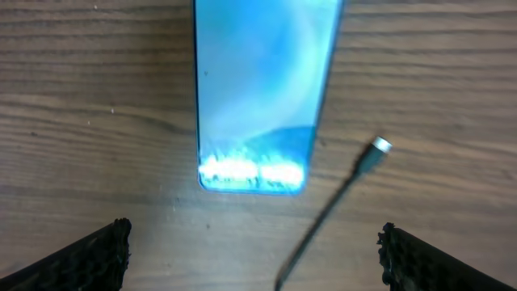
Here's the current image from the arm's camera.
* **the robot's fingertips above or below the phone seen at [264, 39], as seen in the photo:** below
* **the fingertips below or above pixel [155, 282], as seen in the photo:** above
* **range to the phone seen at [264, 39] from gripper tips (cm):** 10.0
